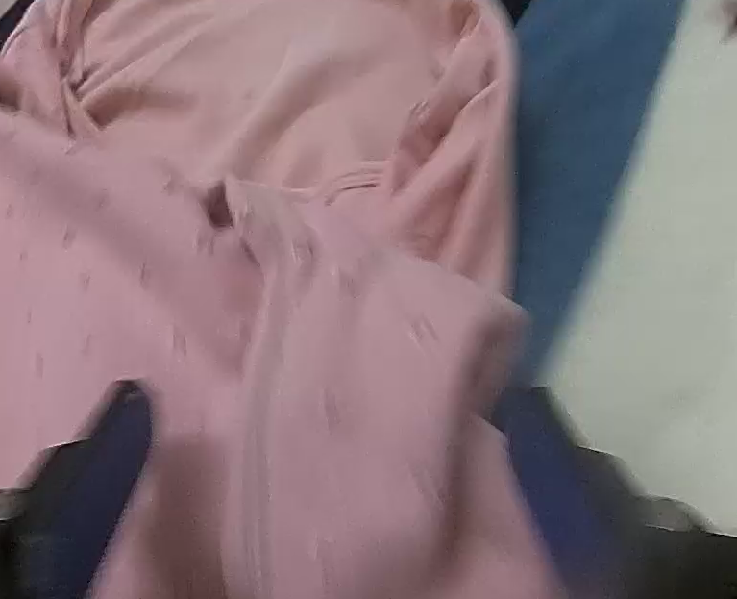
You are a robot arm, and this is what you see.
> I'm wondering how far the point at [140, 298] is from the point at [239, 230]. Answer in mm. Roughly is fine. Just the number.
37
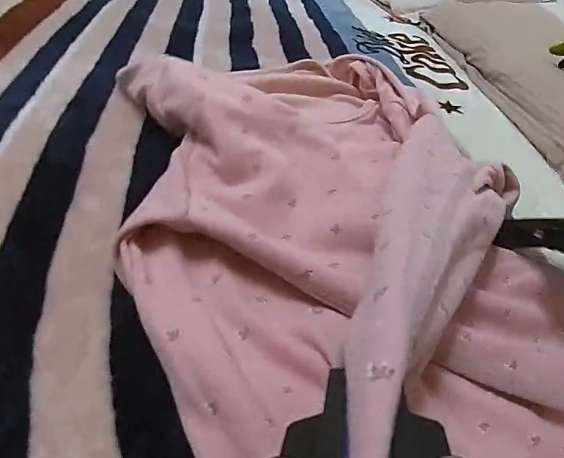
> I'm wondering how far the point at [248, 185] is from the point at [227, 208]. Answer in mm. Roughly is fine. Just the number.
23
